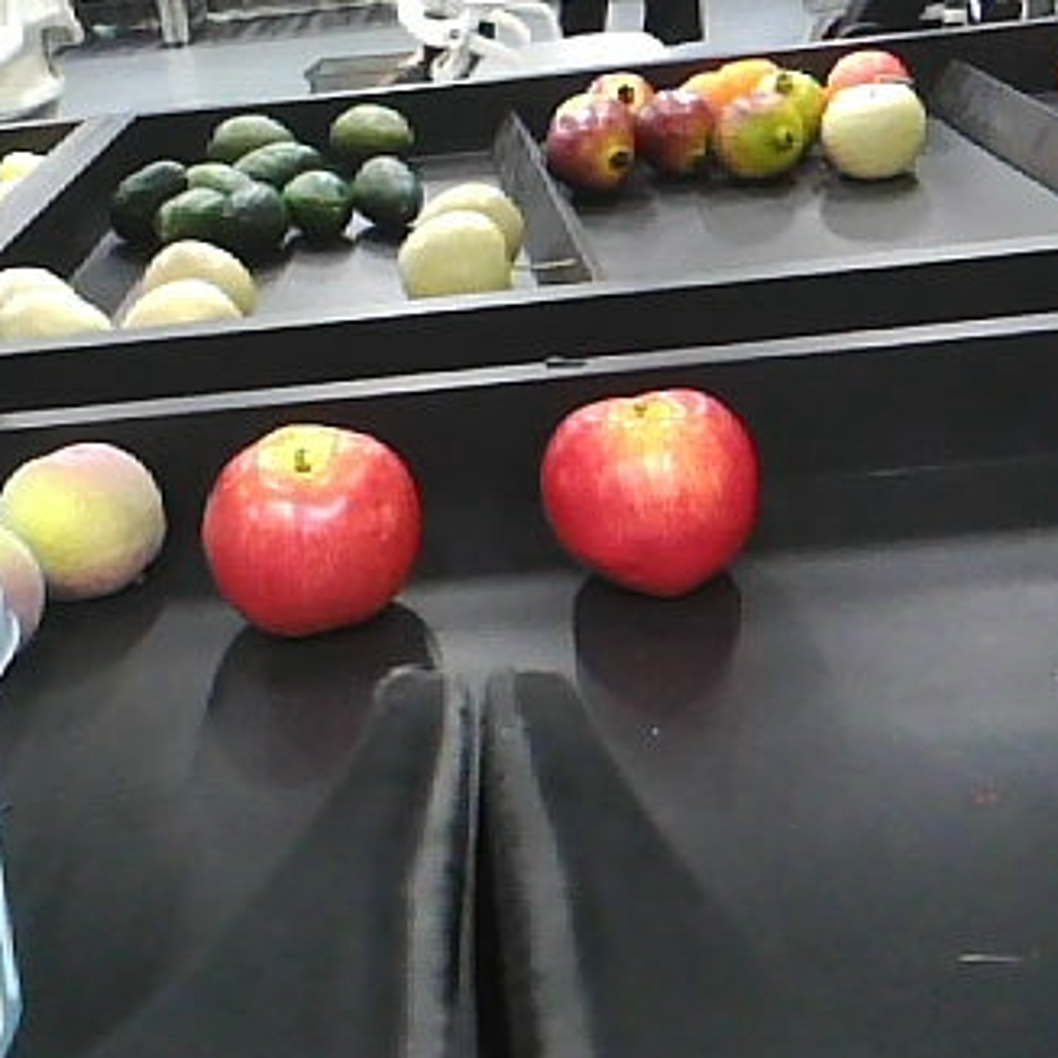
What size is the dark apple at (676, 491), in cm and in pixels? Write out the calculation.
True span ~ 9.6 cm
Opposite edges: (541, 491), (758, 491)
Span in pixels = 758 - 541 = 217 px
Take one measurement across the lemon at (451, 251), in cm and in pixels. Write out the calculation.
True span ~ 7.3 cm
Opposite edges: (398, 257), (504, 247)
Span in pixels = sqrt((504 - 398)**2 + (257 - 247)**2) = 106 px
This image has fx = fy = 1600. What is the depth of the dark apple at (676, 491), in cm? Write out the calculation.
Depth = focal length * true span / span in pixels = 1600 * 9.6 / 217 = 70.8 cm
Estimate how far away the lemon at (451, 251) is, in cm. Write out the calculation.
Depth = focal length * true span / span in pixels = 1600 * 7.3 / 106 = 110.2 cm
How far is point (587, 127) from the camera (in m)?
1.36
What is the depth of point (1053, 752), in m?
0.58
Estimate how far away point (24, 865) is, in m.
0.59
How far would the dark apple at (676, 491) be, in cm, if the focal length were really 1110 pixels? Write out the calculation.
Depth = focal length * true span / span in pixels = 1110 * 9.6 / 217 = 49.1 cm
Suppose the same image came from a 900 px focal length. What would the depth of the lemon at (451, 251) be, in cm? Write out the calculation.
Depth = focal length * true span / span in pixels = 900 * 7.3 / 106 = 62.0 cm
